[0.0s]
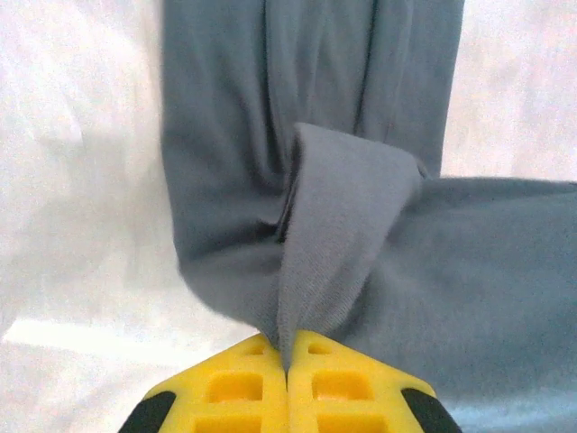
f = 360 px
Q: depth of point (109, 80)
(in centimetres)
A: 18.4
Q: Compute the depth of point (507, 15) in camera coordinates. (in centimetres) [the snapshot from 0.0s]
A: 31.8
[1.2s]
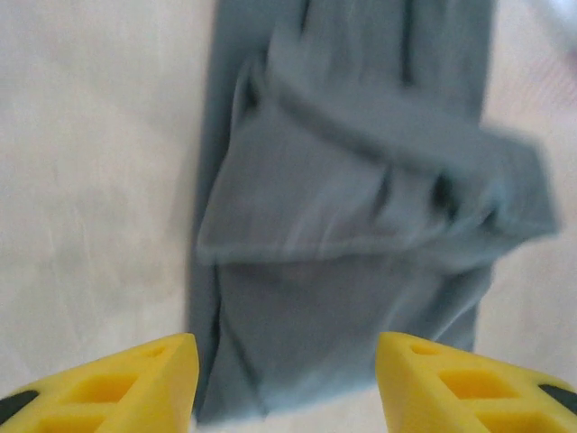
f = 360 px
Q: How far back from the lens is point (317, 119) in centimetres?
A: 19.3
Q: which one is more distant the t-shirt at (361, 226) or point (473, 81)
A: point (473, 81)
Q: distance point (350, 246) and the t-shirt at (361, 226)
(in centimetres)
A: 1.3
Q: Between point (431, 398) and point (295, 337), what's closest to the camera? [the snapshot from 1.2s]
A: point (431, 398)
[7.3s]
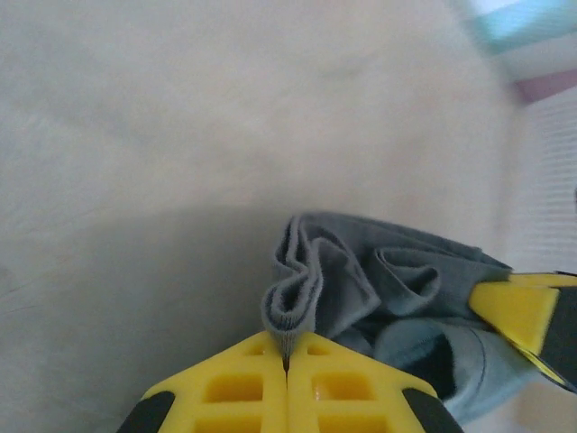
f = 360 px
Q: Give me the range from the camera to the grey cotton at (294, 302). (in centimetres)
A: 8.7
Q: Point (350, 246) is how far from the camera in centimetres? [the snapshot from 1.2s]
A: 19.9
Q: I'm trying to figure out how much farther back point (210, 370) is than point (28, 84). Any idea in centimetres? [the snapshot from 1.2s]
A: 3.6
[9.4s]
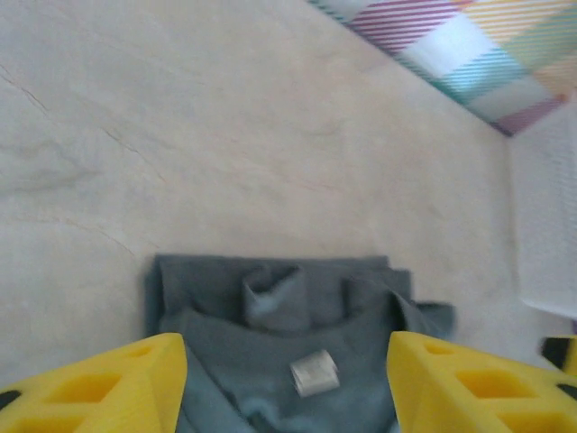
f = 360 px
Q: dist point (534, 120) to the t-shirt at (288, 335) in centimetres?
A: 56.3
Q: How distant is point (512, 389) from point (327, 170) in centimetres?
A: 28.3
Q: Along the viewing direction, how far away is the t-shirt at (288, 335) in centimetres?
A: 22.2
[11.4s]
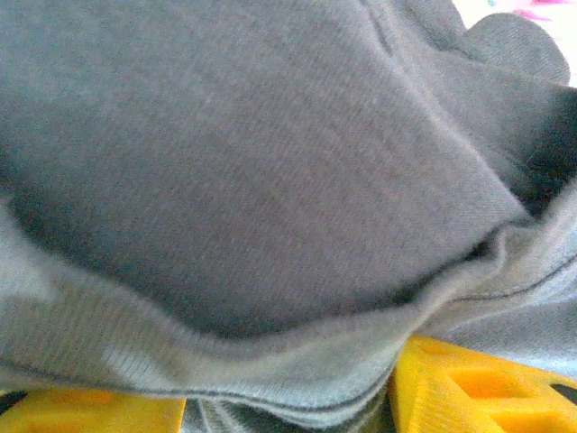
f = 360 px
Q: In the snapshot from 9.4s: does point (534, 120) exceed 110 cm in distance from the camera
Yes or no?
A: no
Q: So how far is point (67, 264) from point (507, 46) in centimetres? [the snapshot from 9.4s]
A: 53.3
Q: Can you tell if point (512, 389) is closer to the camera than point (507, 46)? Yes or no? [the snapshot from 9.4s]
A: yes
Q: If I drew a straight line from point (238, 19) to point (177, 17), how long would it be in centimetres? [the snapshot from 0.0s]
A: 3.6
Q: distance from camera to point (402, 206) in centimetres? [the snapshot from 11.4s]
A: 7.5
